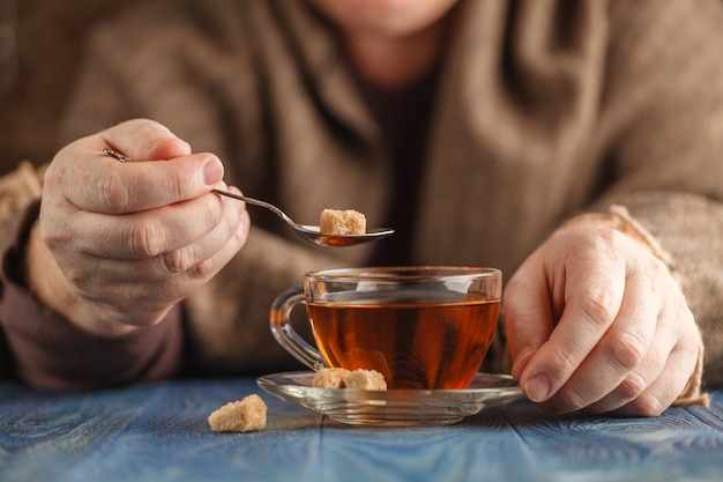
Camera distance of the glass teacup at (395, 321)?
629 millimeters

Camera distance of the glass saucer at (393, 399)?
590 millimeters

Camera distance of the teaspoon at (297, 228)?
662 millimeters

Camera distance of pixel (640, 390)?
631 millimeters

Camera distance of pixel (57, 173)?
658 millimeters

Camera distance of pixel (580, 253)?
643 millimeters

